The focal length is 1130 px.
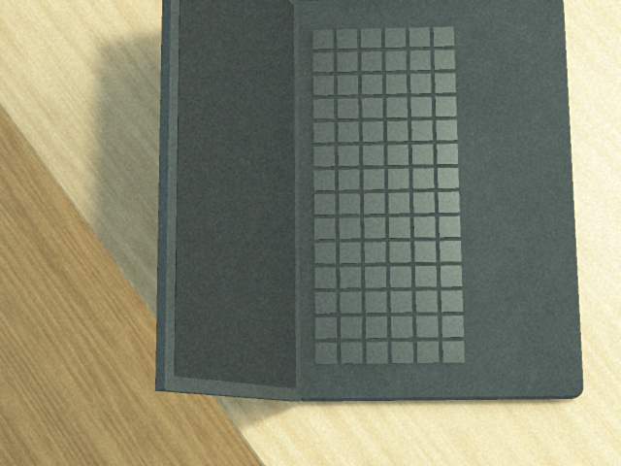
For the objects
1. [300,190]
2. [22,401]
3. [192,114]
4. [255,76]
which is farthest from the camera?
[22,401]

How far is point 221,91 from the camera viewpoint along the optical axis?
765 mm

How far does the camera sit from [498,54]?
34.89 inches

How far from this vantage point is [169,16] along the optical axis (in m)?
0.713

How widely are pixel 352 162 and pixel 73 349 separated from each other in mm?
970

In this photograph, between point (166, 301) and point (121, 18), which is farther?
point (121, 18)

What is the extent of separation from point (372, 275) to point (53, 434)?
3.253 ft

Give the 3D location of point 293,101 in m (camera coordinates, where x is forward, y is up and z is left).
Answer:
(0.876, 0.102, 0.013)

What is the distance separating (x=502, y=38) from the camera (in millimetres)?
888

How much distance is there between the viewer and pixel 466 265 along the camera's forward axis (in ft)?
2.811

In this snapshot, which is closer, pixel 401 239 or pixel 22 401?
pixel 401 239

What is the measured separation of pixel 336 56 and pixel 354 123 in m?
0.057

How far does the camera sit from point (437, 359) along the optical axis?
0.844m

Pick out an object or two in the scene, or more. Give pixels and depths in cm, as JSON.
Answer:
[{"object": "laptop", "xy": [367, 201], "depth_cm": 86.8}]

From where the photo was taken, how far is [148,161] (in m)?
0.896

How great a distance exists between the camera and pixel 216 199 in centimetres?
74.6

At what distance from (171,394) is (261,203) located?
956mm

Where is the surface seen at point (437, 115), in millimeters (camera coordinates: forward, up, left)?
(878, 91, -98)
